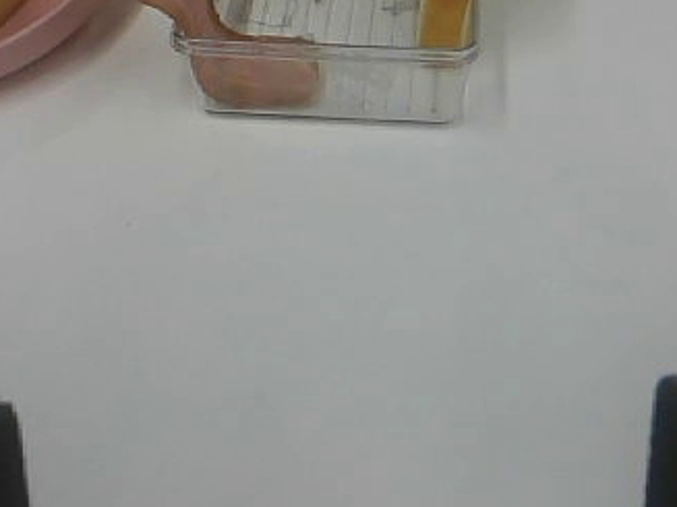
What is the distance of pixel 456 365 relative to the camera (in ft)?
1.29

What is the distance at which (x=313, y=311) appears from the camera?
1.343 ft

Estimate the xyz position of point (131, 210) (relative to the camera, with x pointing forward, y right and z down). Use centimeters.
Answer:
(44.3, -8.9, -1.9)

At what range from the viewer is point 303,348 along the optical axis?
0.40 m

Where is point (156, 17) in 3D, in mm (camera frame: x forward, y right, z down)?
(516, -92, -119)

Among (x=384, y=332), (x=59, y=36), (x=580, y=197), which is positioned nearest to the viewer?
(x=384, y=332)

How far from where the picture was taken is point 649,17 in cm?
50.7

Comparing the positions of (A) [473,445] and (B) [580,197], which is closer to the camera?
(A) [473,445]

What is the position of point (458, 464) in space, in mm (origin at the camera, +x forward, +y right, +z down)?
(370, 42, 74)

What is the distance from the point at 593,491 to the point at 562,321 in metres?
0.07

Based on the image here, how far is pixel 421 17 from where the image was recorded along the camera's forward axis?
0.46 meters

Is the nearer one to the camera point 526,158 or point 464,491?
point 464,491

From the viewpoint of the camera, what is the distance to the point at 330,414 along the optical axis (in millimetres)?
383

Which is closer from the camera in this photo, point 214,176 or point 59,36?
point 214,176

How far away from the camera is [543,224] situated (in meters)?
0.43

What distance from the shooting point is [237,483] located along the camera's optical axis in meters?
0.37

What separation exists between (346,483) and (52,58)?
262 millimetres

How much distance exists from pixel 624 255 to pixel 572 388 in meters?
0.07

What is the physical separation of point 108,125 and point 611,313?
23.7 cm

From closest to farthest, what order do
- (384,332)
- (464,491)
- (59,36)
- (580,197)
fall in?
1. (464,491)
2. (384,332)
3. (580,197)
4. (59,36)

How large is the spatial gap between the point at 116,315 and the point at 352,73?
144mm

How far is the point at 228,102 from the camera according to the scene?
46.8cm

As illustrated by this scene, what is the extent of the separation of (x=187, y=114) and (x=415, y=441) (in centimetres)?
19.1
